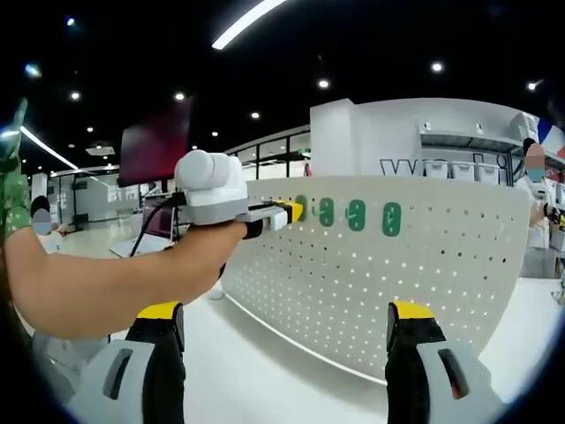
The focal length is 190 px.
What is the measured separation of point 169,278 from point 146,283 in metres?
0.024

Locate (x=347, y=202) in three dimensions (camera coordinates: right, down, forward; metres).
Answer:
(0.090, -0.023, 0.259)

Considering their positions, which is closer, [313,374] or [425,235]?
[425,235]

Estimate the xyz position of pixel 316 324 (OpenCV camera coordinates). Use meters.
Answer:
(0.061, 0.208, 0.321)

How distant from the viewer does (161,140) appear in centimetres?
63.6

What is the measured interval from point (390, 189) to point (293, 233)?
7.35 inches

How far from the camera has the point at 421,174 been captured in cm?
149.8

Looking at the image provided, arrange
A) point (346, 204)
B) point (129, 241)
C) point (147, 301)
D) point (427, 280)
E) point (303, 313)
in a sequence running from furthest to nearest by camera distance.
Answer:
point (129, 241), point (303, 313), point (346, 204), point (427, 280), point (147, 301)

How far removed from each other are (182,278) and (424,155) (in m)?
2.704

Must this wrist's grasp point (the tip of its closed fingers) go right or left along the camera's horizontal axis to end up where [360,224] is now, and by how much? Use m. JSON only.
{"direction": "right", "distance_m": 0.095}

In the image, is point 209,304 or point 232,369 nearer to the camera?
point 232,369

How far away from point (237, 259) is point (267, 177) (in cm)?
422.0

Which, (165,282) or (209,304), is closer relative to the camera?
(165,282)

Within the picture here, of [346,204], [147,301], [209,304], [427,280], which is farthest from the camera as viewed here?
[209,304]

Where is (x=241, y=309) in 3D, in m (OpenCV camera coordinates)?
(-0.133, 0.275, 0.507)

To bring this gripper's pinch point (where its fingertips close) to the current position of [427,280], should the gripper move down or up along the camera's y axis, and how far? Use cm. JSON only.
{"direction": "down", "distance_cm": 2.6}

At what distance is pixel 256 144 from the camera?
4.773 metres

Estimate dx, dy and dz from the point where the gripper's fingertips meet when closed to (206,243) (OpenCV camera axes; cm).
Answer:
(-9.0, -3.1, 4.6)

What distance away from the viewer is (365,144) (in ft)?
7.997

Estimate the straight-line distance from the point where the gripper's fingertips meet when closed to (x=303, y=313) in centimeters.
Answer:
25.5

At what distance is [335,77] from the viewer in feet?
7.277

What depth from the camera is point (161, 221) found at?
783 millimetres

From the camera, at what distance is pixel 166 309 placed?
0.266 ft

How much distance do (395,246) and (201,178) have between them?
242 mm

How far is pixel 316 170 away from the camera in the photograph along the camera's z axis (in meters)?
2.762

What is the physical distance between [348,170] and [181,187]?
253.4 cm

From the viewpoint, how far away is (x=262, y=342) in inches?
14.72
